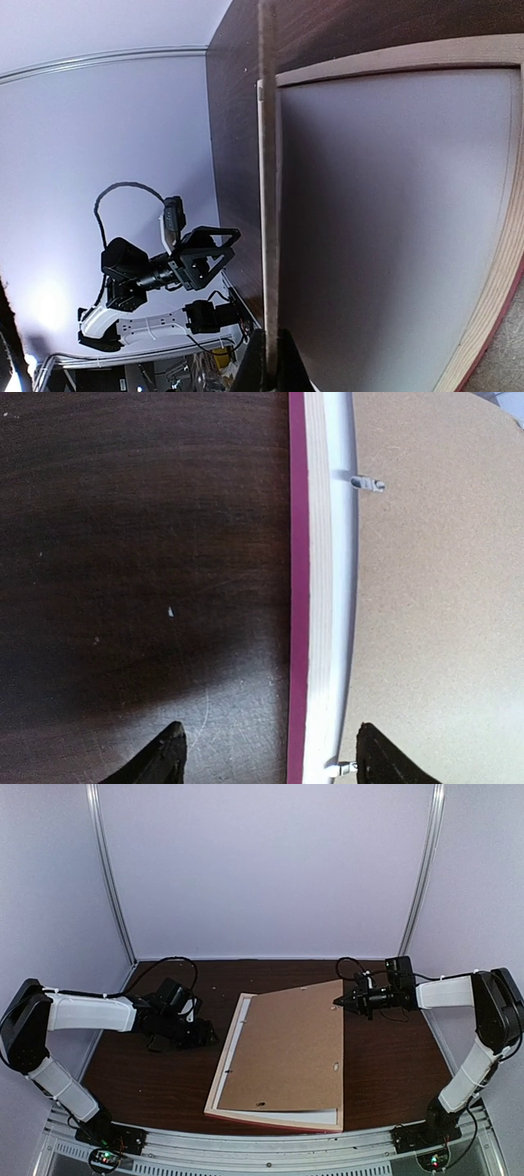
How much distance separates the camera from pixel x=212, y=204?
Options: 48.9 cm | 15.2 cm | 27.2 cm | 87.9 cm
87.9 cm
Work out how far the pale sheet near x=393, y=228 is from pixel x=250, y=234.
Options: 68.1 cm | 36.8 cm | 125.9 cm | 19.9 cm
36.8 cm
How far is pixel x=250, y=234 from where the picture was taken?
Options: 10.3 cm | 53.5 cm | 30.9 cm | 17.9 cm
53.5 cm
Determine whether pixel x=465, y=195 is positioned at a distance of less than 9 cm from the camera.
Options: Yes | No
No
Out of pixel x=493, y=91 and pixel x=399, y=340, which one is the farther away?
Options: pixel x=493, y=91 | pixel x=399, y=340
pixel x=399, y=340
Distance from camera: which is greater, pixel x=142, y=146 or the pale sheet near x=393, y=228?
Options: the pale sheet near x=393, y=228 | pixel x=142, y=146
pixel x=142, y=146
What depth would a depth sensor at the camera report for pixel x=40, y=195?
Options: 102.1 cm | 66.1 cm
66.1 cm
